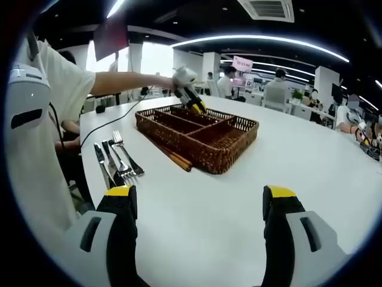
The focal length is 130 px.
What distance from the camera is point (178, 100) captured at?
95.6 centimetres

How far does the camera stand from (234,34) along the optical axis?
290.1 centimetres

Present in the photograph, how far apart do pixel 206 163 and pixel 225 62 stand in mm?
5716

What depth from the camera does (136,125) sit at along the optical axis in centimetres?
40.3

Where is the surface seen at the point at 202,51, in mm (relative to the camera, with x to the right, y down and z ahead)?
(224, -3523, 4618)

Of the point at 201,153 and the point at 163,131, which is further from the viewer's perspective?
the point at 163,131

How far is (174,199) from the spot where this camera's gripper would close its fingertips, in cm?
7.4

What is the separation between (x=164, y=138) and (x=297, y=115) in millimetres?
2653

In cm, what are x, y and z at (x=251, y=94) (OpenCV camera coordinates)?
(121.1, -86.1, 256.2)

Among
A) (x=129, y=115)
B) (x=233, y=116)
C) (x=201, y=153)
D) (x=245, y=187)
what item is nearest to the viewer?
(x=245, y=187)

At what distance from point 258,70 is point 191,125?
5.417m

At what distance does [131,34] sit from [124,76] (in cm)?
425.7

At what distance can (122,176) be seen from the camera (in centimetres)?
19.4

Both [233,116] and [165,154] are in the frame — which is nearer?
[165,154]

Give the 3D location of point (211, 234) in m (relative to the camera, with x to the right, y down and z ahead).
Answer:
(0.016, 0.123, 0.116)

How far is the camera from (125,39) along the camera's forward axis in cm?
55.9

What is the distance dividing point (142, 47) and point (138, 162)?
444.6 centimetres

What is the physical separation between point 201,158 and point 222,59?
5.699m

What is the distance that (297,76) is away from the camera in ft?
11.274

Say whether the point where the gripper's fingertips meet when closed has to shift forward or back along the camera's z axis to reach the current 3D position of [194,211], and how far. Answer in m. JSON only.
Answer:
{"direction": "forward", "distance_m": 0.023}

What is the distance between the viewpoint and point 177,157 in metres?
0.258

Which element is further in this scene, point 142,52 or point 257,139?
point 142,52

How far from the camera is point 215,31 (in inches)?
120.17

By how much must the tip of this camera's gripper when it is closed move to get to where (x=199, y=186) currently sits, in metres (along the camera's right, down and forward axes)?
(-0.008, 0.033, 0.068)

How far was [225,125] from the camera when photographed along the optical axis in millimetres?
388

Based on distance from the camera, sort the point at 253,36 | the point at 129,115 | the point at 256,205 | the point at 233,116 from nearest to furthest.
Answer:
the point at 256,205, the point at 233,116, the point at 129,115, the point at 253,36

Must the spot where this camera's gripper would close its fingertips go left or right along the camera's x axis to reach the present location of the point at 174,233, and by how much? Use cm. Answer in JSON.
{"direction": "left", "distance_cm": 3.9}
